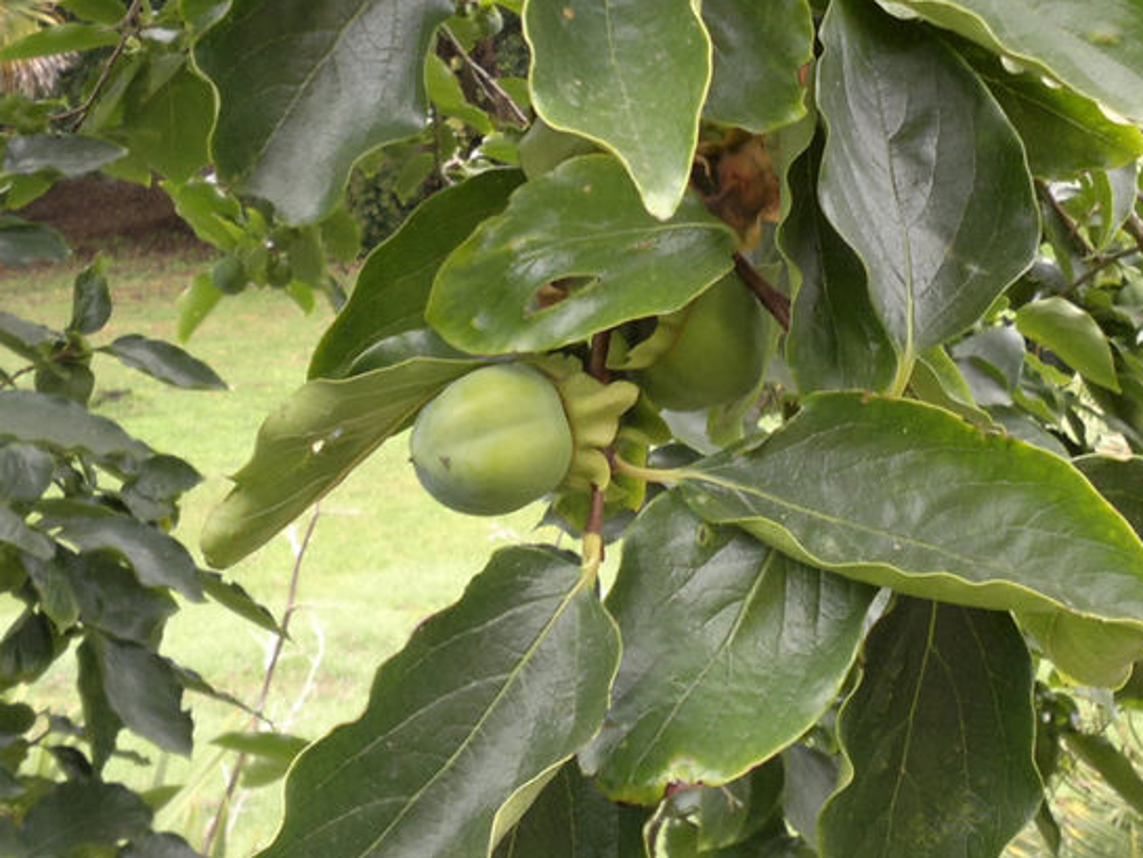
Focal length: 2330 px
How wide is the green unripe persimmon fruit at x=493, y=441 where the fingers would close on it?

4.2 cm

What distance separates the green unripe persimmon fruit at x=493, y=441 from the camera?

60.5 cm

